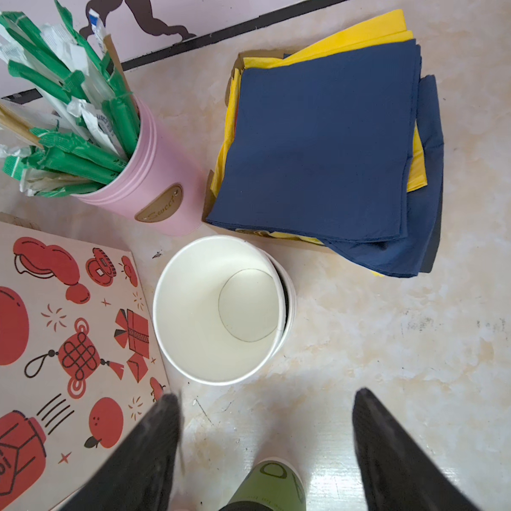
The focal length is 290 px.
How deep is the green cup near 272,490 relative to the fingertips, in the gripper's pointing direction?
1: 2.7 inches 2: 5.0 inches 3: 9.5 inches
1
What's the left-right separation from the fingertips to the green cup near 272,490 (inches)?
right: 0.3 inches
Given the wrist camera frame, should the end effector be moved up or down to point directly at the green cup near 272,490?
1: up 2: down
2
